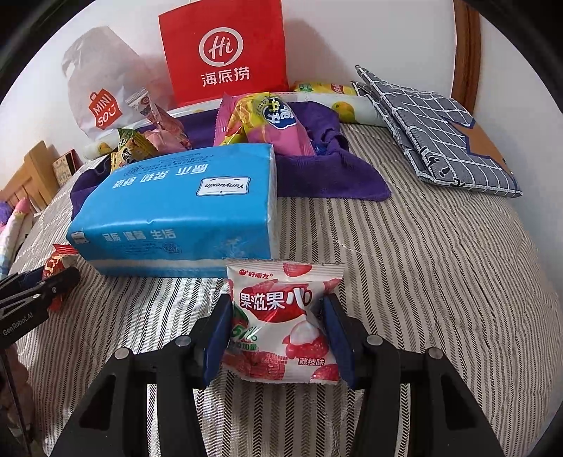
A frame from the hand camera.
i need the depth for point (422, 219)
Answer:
Depth: 16.6 centimetres.
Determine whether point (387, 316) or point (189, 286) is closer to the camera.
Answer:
Point (387, 316) is closer to the camera.
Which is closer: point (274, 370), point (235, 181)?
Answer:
The closer one is point (274, 370).
